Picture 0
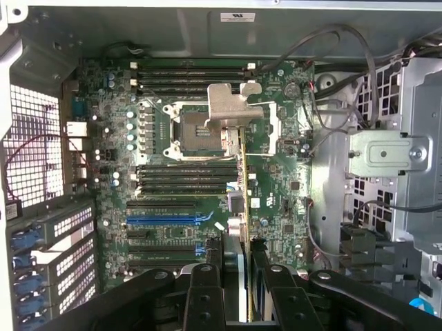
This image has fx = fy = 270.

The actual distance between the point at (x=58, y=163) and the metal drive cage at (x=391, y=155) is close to 36 centimetres.
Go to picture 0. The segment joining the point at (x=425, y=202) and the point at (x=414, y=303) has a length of 11 centimetres.
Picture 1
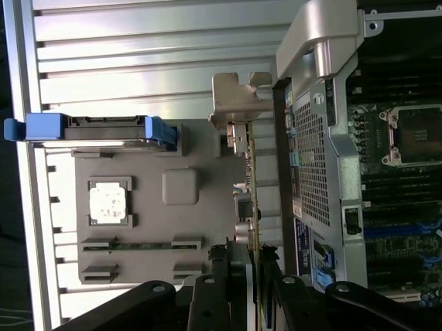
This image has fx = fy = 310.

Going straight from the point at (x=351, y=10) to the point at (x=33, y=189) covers 41 centimetres.
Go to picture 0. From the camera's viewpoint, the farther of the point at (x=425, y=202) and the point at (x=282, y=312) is the point at (x=425, y=202).
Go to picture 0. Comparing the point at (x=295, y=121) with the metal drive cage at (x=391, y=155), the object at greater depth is the point at (x=295, y=121).
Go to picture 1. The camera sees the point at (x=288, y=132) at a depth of 36 centimetres.
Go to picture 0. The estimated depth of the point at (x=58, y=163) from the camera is 31 centimetres.
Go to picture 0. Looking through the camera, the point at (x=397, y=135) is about 28 centimetres away.
